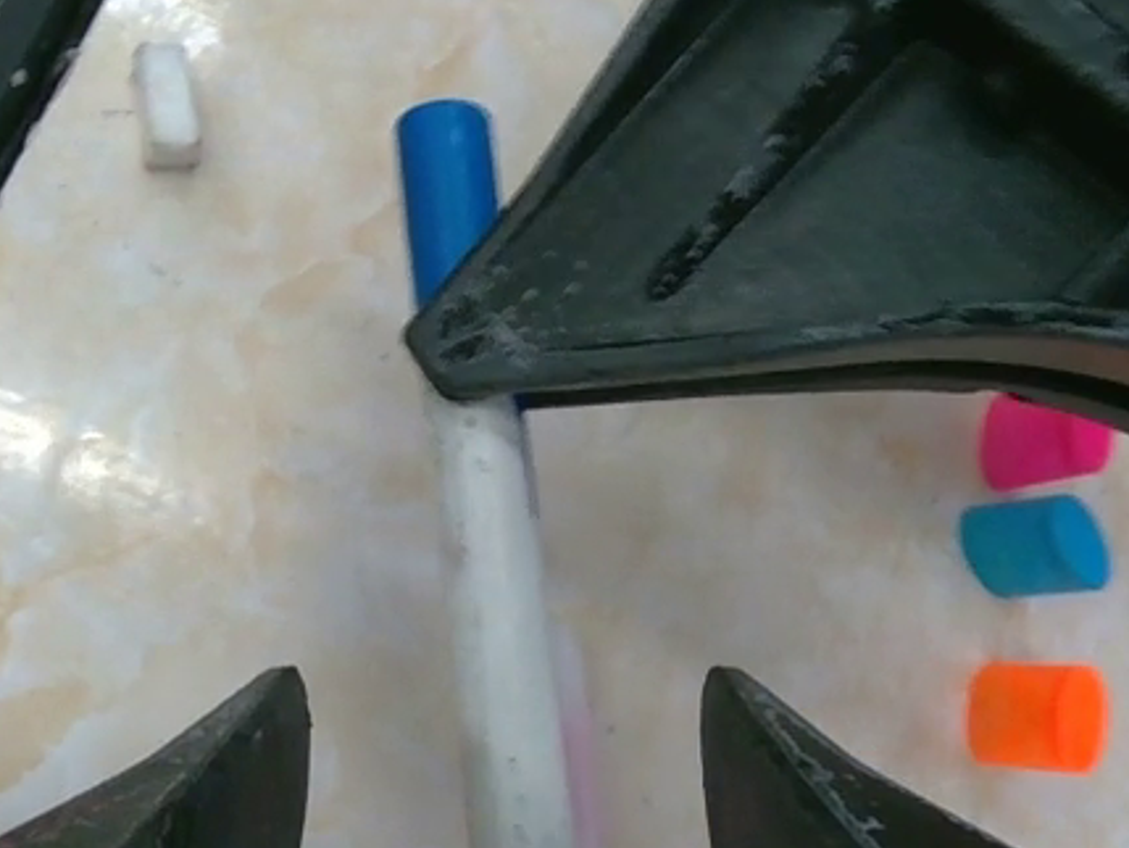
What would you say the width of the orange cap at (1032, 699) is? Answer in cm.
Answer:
3.2 cm.
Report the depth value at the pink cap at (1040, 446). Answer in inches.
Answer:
11.2 in.
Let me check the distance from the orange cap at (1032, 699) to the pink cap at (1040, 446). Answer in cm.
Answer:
6.3 cm.
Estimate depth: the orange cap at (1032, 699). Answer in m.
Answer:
0.276 m.
